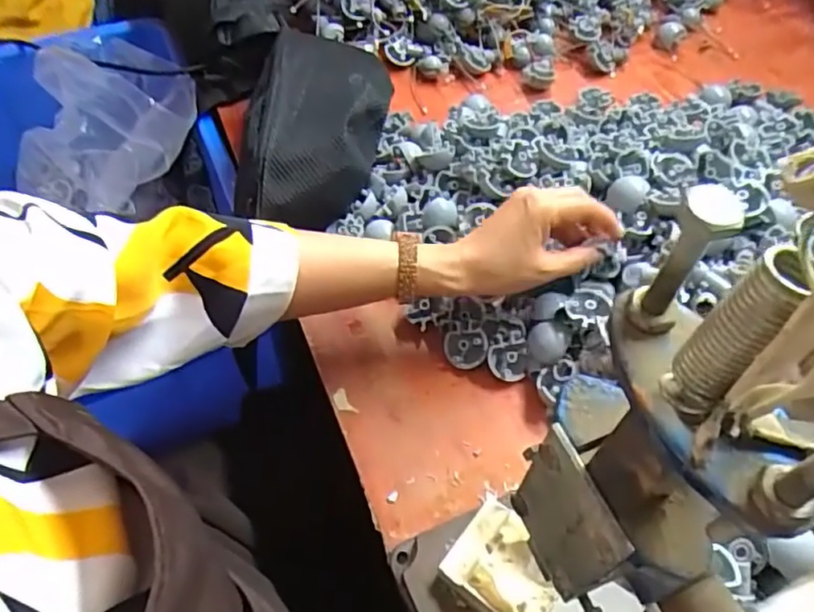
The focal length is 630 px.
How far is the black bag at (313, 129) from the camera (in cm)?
61.6
